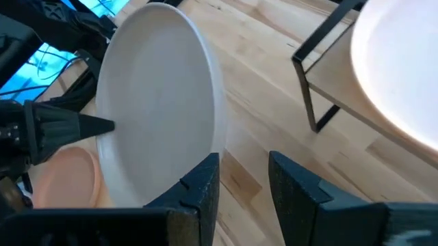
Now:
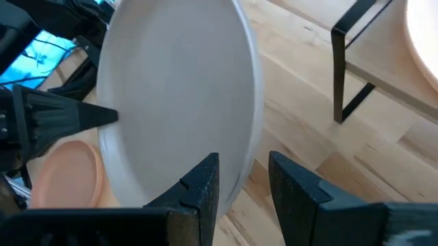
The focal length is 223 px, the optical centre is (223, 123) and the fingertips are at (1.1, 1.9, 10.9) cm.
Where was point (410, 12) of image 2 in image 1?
[355, 49]
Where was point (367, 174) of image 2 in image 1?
[339, 178]
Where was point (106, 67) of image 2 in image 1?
[106, 83]
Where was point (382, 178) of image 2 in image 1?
[352, 181]
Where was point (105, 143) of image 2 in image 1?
[102, 150]
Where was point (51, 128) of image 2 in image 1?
[56, 137]
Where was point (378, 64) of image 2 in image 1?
[333, 86]
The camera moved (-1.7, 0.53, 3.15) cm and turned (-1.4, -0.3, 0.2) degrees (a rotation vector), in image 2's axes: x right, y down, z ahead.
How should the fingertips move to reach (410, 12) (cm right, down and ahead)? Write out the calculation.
In image 1: (355, 49)
Lens distortion: small
With the camera's turn undone = (355, 49) rotated by (1.4, 0.3, -0.2) degrees = (357, 42)
Disparity in x = 357 - 410 = -53 px
Pixels from centre = 357 - 223 = 134 px
Depth = (focal length * move right - pixels from centre * move ahead) / disparity = (223 * (-1.7) - 134 * 3.15) / (-53) = (-379.1 - 422.1) / (-53) = -801.2 / (-53) = 15.1 cm
Right of the camera ≈ 12.9 cm
Down from the camera ≈ -7.6 cm
From the fingertips = (right, down, depth) - fingertips = (12.9, -7.6, 15.1) - (1.1, 1.9, 10.9) = (11.8, -9.5, 4.2) cm
Between the fingers? no
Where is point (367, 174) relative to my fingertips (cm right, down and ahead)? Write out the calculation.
In image 1: (339, 178)
Lens distortion: small
With the camera's turn undone = (339, 178) rotated by (1.4, 0.3, -0.2) degrees = (340, 172)
Disparity in x = 340 - 367 = -27 px
Pixels from centre = 340 - 223 = 117 px
Depth = (focal length * move right - pixels from centre * move ahead) / disparity = (223 * (-1.7) - 117 * 3.15) / (-27) = (-379.1 - 368.55) / (-27) = -747.65 / (-27) = 27.7 cm
Right of the camera ≈ 18.2 cm
Down from the camera ≈ 6.4 cm
From the fingertips = (right, down, depth) - fingertips = (18.2, 6.4, 27.7) - (1.1, 1.9, 10.9) = (17.1, 4.5, 16.8) cm
Between the fingers? no
